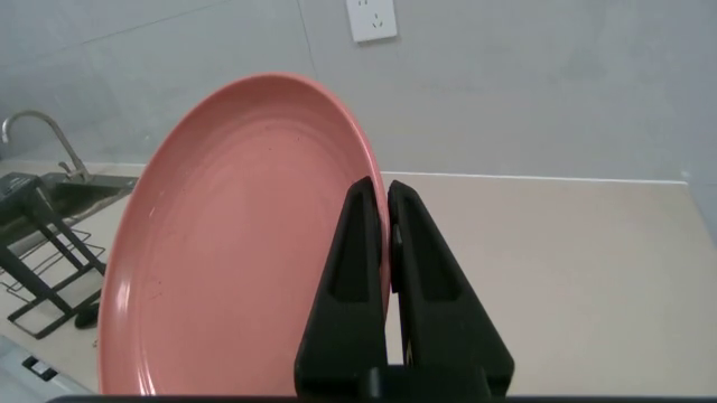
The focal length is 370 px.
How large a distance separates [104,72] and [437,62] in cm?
94.6

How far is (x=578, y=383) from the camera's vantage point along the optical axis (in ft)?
1.095

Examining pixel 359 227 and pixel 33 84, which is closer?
pixel 359 227

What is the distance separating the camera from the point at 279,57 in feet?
2.483

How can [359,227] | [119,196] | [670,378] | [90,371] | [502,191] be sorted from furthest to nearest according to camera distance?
1. [119,196]
2. [502,191]
3. [90,371]
4. [670,378]
5. [359,227]

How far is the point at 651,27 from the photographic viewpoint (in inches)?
19.15

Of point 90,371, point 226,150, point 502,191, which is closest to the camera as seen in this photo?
point 226,150

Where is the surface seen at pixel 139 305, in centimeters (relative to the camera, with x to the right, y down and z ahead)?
(-10.2, 4.8, 17.3)

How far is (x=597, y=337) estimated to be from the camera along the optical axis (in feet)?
1.205

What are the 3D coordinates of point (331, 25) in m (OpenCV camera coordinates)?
(-0.046, -0.328, 0.672)

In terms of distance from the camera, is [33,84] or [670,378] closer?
[670,378]

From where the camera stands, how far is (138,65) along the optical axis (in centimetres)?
95.1

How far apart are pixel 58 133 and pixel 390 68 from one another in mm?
1132

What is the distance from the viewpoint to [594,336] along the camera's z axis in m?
0.369

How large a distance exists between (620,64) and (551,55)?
0.092 m

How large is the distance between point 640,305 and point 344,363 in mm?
452

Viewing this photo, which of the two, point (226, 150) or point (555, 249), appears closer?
point (226, 150)

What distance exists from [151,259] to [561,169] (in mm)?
649

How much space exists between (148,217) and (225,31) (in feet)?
2.377

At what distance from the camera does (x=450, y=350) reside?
6.7 centimetres

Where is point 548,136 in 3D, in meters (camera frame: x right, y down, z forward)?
(0.325, -0.113, 0.615)

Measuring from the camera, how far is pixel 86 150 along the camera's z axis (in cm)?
132.7

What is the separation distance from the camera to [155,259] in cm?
17.9
